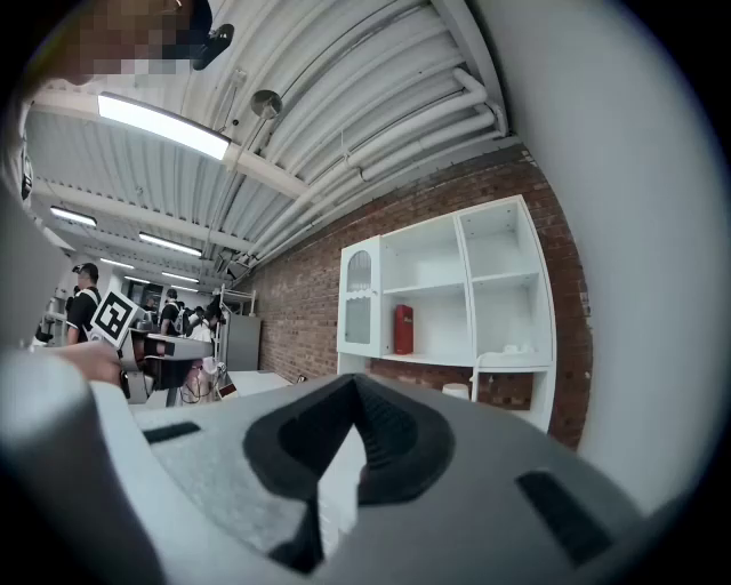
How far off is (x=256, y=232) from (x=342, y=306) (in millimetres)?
2576

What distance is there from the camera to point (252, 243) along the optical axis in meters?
2.877

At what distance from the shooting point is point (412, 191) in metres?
1.227

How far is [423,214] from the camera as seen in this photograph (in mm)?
1137

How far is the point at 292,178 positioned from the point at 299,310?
56.21 inches

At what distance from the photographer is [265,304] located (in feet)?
8.682

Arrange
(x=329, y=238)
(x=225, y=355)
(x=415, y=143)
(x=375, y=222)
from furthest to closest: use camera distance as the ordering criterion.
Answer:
1. (x=225, y=355)
2. (x=329, y=238)
3. (x=375, y=222)
4. (x=415, y=143)

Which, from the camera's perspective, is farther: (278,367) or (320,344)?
(278,367)

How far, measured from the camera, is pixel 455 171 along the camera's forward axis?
102.1 cm

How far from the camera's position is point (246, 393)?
4.057ft

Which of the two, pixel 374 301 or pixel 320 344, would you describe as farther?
pixel 320 344

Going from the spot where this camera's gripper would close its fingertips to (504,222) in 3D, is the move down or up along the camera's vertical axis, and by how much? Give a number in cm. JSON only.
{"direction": "up", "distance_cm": 38.6}

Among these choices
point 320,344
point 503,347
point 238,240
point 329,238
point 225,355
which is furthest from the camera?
point 238,240

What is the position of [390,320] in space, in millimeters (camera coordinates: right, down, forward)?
(148, 151, 890)

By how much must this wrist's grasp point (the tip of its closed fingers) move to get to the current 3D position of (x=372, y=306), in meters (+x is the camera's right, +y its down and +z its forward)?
(0.063, 0.024, 0.763)

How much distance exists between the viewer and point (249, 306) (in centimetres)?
314.2

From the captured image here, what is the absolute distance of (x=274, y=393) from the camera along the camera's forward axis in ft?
0.251

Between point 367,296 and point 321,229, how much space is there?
1397mm

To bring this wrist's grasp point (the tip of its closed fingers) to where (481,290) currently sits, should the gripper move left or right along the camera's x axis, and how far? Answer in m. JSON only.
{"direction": "right", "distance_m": 0.578}

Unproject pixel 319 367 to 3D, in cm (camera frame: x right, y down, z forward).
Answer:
(-39.6, 70.5, 151.0)

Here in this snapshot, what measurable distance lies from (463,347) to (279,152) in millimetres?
2085

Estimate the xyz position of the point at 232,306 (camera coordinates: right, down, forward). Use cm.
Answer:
(-307.2, 35.9, 354.6)

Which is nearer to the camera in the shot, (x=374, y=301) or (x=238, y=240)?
(x=374, y=301)

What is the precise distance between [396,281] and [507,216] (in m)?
0.668

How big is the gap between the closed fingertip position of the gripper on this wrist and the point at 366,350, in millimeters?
775

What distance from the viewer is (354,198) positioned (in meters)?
1.423

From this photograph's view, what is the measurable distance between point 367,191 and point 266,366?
260.6 centimetres
